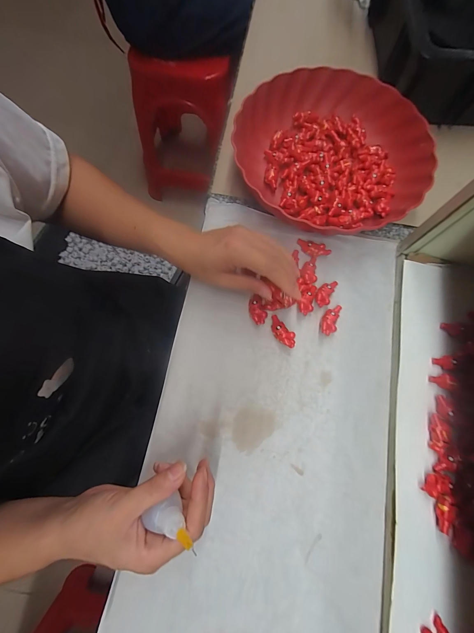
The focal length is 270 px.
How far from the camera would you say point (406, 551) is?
23.8 cm

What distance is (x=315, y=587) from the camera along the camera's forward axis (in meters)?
0.244

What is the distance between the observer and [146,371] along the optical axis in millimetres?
393

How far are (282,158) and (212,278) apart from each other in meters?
0.209

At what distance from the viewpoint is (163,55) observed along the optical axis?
75.9cm

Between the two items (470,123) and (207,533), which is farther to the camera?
(470,123)

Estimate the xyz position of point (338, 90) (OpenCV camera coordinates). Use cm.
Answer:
(14.2, -31.5, 37.2)

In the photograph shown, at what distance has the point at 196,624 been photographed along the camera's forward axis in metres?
0.234

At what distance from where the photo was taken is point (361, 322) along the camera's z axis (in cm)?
32.1

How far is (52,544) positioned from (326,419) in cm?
25.6

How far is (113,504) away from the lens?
0.642ft

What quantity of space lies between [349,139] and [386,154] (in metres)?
0.054

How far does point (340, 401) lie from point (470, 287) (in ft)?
0.670

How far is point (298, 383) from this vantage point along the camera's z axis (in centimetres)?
29.6

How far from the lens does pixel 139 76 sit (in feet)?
2.658

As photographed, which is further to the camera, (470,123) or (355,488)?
(470,123)

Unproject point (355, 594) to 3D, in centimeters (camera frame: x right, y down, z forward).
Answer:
(10.9, 25.5, 24.5)

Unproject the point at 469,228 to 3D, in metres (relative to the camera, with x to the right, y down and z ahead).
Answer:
(0.231, -0.087, 0.265)

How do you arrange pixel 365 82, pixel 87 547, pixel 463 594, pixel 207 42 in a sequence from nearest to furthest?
pixel 87 547 < pixel 463 594 < pixel 365 82 < pixel 207 42

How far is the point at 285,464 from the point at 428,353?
0.194 meters

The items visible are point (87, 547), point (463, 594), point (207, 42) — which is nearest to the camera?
point (87, 547)

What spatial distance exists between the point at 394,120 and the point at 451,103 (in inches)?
3.35

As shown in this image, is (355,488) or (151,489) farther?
(355,488)
